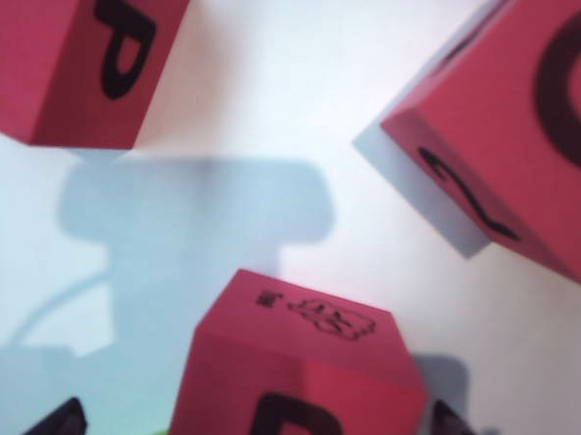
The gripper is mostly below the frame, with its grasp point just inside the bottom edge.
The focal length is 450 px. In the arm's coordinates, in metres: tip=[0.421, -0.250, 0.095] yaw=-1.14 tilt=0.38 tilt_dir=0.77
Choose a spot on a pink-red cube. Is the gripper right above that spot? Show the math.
Pink-red cube: at (70, 68)
Spot straight below the gripper: (255, 414)
Gap right in the picture ≈ -0.039 m
Gap up in the picture ≈ 0.071 m
Picture right, in the arm's axes = (cos(yaw), sin(yaw)) = (cos(-1.14), sin(-1.14)) = (0.418, -0.909)
Picture up, in the arm's axes = (-sin(yaw), cos(yaw)) = (0.909, 0.418)
Move = gap right × picture right + gap up × picture up = -0.039 × (0.418, -0.909) + 0.071 × (0.909, 0.418) = (0.048, 0.065) m
Target = tip + move = (0.421, -0.250) + (0.048, 0.065) = (0.469, -0.185) m
Length of the move = √(0.048² + 0.065²) = 0.081 m
Lined up (within 0.02 m)? 0.081 ≥ 0.02, so no
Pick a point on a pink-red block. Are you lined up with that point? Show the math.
Pink-red block: at (302, 381)
Spot straight below the gripper: (255, 414)
Gap right in the picture ≈ 0.010 m
Gap up in the picture ≈ 0.007 m
Picture right, in the arm's axes = (cos(yaw), sin(yaw)) = (cos(-1.14), sin(-1.14)) = (0.418, -0.909)
Picture up, in the arm's axes = (-sin(yaw), cos(yaw)) = (0.909, 0.418)
Move = gap right × picture right + gap up × picture up = 0.010 × (0.418, -0.909) + 0.007 × (0.909, 0.418) = (0.011, -0.006) m
Target = tip + move = (0.421, -0.250) + (0.011, -0.006) = (0.432, -0.256) m
Length of the move = √(0.011² + (-0.006)²) = 0.013 m
Lined up (within 0.02 m)? 0.013 < 0.02, so yes
